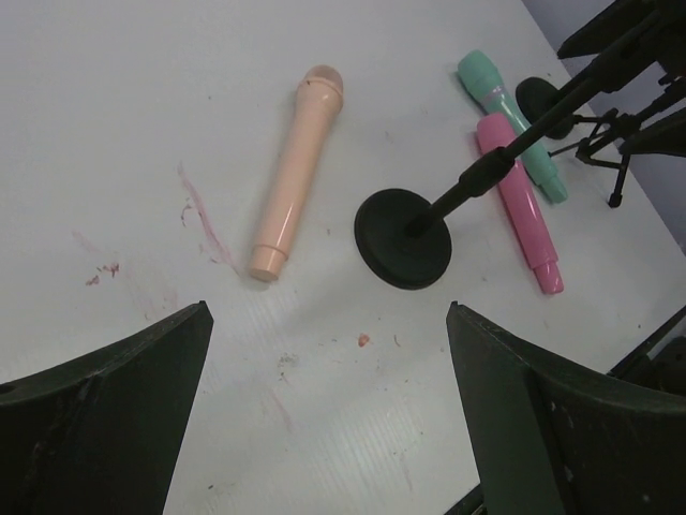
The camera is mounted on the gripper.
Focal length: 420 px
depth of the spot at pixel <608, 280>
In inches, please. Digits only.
22.3
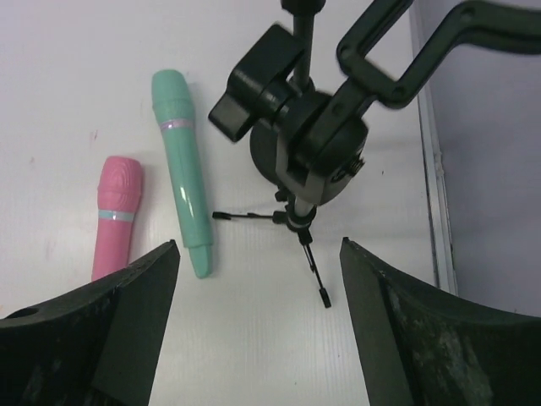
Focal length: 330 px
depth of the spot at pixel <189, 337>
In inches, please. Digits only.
14.7
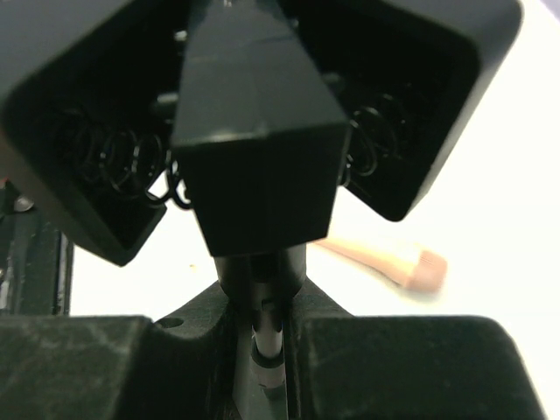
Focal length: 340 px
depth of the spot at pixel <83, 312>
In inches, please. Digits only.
16.1
